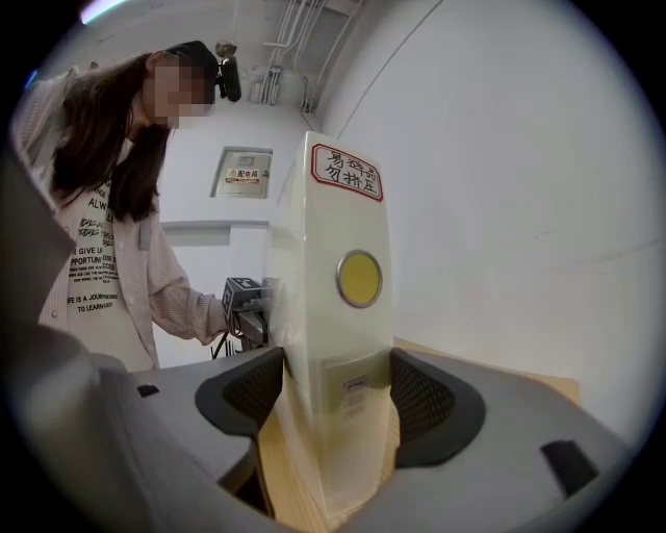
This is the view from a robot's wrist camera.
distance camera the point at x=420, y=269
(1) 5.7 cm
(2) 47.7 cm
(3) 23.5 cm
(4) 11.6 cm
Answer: 2
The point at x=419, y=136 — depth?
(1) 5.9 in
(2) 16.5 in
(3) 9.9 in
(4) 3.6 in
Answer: 2
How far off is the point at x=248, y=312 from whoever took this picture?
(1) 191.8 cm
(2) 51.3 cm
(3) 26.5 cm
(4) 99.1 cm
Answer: 3
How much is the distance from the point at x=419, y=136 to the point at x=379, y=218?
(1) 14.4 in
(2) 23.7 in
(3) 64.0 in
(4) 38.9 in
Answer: 2
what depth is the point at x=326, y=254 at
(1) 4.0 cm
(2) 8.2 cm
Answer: 2
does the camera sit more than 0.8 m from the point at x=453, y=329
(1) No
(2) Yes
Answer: 1
